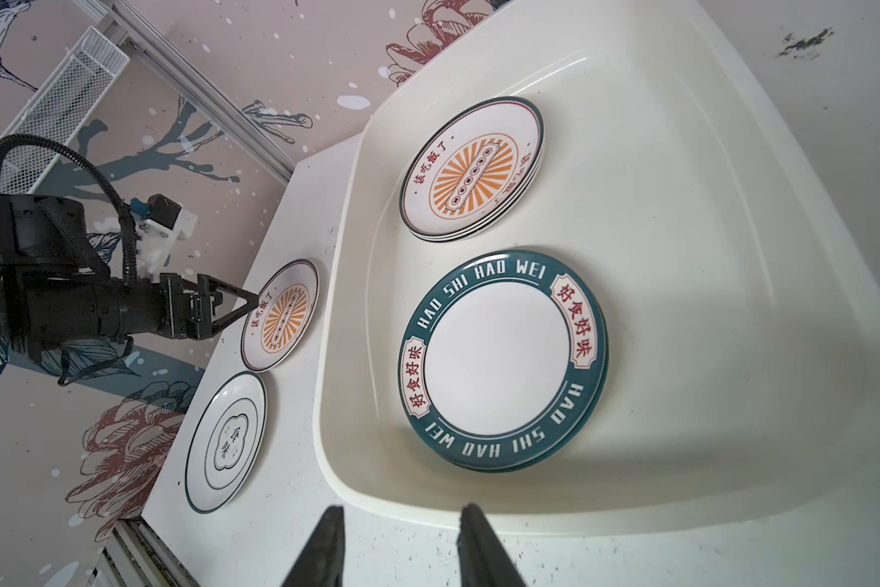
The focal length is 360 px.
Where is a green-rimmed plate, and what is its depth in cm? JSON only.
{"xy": [504, 353], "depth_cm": 31.1}
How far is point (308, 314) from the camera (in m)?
0.534
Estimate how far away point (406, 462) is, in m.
0.327
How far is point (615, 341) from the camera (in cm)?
26.9
